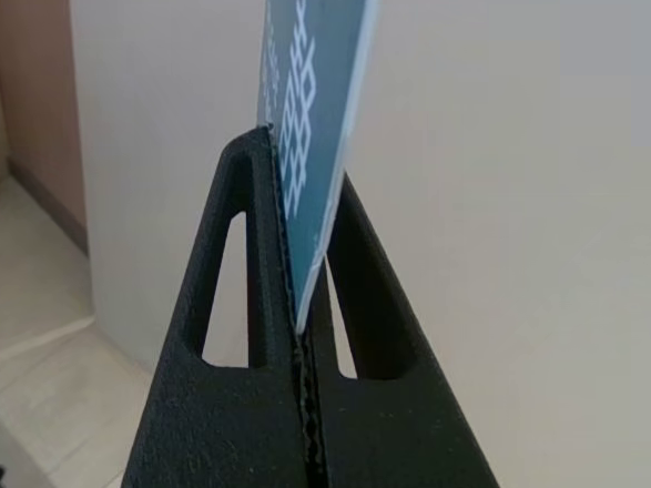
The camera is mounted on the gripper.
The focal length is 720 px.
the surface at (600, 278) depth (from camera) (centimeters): 41.8
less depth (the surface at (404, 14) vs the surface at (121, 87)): surface at (404, 14)
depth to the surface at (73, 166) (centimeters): 95.1
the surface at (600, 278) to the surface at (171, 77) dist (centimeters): 33.1
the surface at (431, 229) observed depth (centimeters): 47.4
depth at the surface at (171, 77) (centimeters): 54.6
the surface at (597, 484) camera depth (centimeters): 53.2
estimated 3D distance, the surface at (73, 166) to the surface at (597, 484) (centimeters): 72.6
